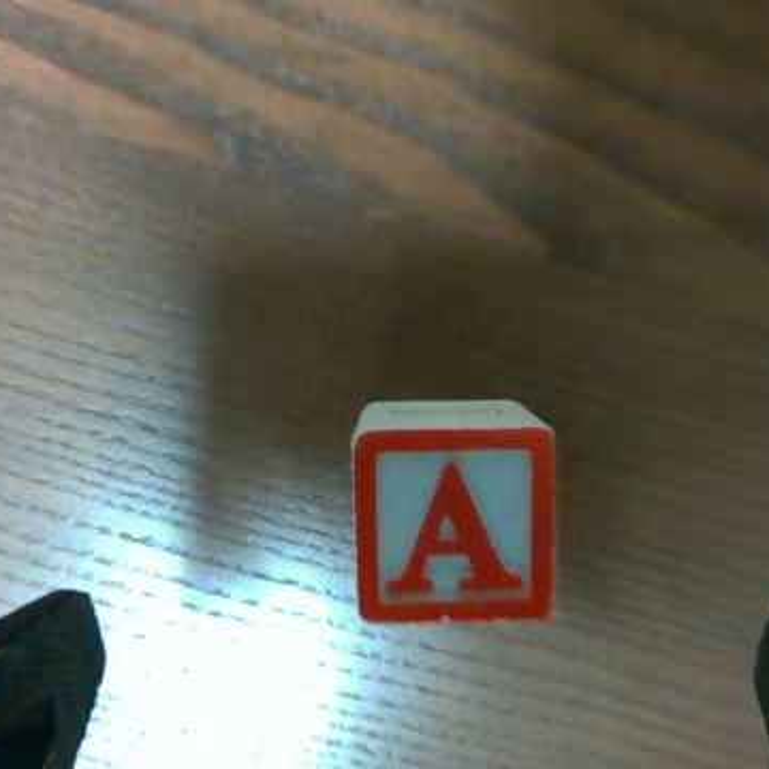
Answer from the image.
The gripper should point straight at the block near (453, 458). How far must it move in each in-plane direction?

Right: 5mm and up: 18mm.

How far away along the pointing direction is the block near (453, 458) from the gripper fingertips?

15mm.

